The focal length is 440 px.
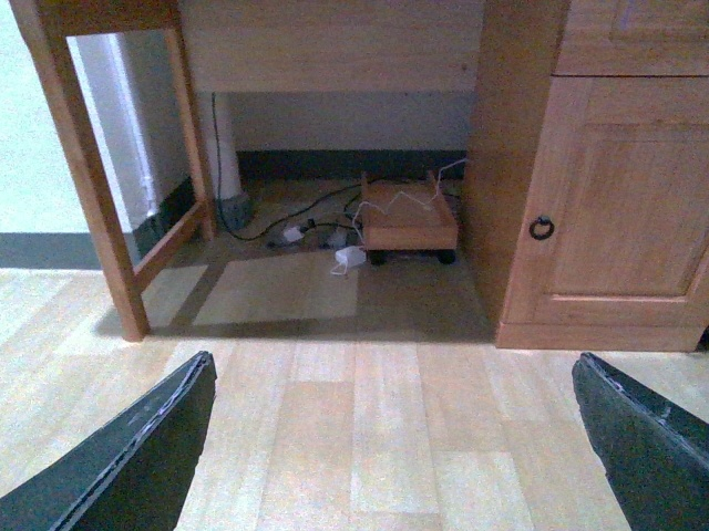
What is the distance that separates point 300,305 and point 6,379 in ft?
1.962

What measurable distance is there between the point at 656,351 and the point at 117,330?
1152mm

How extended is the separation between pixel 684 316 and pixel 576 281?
0.244 m

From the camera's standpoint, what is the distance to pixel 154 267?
38.98 inches

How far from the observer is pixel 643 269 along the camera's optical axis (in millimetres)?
821

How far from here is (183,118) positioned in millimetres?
1153

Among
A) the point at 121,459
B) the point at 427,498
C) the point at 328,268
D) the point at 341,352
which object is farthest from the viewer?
the point at 328,268

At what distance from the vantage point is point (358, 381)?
84.4cm

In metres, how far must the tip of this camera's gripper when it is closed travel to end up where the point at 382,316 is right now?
0.915

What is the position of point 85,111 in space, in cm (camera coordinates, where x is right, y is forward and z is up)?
(-45.3, 73.6, 27.0)

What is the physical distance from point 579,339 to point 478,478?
0.401 meters

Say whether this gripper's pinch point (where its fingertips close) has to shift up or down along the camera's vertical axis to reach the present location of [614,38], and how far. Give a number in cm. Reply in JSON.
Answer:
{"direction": "up", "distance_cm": 35.6}

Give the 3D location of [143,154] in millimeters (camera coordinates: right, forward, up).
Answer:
(-537, 1113, 296)

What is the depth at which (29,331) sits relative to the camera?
3.200 feet

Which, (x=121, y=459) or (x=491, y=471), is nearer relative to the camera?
(x=121, y=459)

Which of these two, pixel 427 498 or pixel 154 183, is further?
pixel 154 183

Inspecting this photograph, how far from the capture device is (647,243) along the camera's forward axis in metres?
0.794

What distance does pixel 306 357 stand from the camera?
35.34 inches

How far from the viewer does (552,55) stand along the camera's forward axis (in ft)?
2.177

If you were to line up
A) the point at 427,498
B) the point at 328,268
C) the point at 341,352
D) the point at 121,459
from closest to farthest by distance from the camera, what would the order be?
the point at 121,459, the point at 427,498, the point at 341,352, the point at 328,268

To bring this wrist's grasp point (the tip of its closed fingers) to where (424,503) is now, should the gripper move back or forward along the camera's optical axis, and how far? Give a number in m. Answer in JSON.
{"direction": "forward", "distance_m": 0.535}

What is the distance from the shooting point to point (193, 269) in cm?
119.4

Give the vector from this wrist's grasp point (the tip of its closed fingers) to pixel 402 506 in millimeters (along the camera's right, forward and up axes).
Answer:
(61, 533, -318)

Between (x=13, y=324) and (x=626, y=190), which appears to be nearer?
(x=626, y=190)

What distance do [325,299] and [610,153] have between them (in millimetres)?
660

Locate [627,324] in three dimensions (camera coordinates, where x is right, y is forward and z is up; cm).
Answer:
(55.2, 88.6, -10.9)

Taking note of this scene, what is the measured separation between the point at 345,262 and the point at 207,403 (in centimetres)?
111.1
